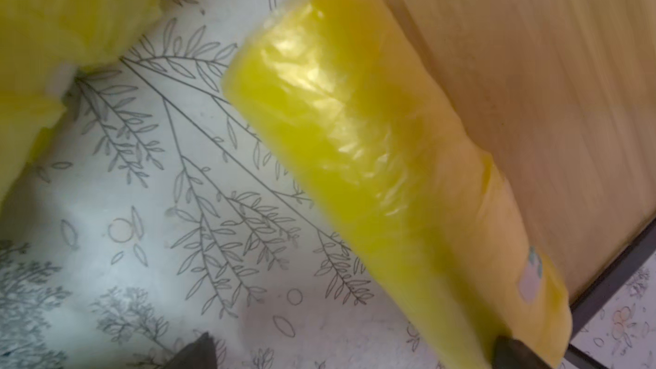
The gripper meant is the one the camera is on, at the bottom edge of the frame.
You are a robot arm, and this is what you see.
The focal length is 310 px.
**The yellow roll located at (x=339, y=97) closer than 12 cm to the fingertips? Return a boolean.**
True

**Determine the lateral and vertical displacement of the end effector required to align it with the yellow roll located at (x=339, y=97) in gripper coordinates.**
0.3 cm to the left, 7.2 cm up

